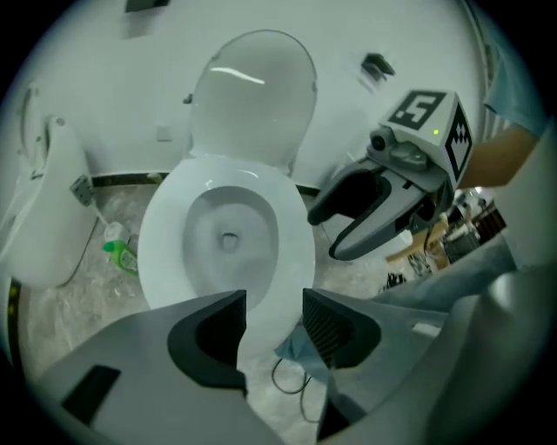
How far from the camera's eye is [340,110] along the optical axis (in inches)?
24.62

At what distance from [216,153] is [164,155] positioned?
1.853 feet

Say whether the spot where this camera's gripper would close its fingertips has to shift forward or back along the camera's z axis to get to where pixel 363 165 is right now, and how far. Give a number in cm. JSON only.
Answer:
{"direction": "forward", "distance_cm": 2.7}

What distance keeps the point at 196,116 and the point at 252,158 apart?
0.732 feet

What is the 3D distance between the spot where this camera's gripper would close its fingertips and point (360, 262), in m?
1.082

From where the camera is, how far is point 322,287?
2.407 ft

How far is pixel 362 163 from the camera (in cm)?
13.9

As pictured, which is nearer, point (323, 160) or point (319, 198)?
point (319, 198)

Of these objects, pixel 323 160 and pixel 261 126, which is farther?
pixel 323 160

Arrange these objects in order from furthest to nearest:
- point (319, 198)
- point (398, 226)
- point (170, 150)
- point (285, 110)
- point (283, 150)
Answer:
point (170, 150)
point (283, 150)
point (285, 110)
point (319, 198)
point (398, 226)

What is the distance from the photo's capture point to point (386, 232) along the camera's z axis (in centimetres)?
8.6

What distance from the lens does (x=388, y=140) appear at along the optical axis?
100 mm

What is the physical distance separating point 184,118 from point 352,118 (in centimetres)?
101.3

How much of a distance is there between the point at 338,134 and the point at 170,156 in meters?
1.105

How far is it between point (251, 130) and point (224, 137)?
0.279 ft

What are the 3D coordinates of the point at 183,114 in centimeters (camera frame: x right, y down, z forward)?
(-49.5, -56.4, 47.5)

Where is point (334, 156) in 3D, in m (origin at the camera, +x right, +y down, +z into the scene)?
(0.442, -0.517, 0.925)

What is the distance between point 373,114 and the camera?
0.644 metres

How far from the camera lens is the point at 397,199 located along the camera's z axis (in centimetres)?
8.3

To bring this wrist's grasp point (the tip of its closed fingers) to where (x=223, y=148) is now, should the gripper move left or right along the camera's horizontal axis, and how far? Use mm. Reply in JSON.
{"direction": "left", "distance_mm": 185}

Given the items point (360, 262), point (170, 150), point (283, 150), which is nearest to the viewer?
point (283, 150)

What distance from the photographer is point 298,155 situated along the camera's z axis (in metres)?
0.871

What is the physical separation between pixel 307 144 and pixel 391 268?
139.5 centimetres

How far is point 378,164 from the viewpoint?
0.120m

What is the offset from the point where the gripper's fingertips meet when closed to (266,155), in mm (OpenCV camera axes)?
(-49, -291, 321)

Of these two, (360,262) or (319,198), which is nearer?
(319,198)

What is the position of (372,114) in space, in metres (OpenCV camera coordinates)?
(0.662, -0.761, 0.643)
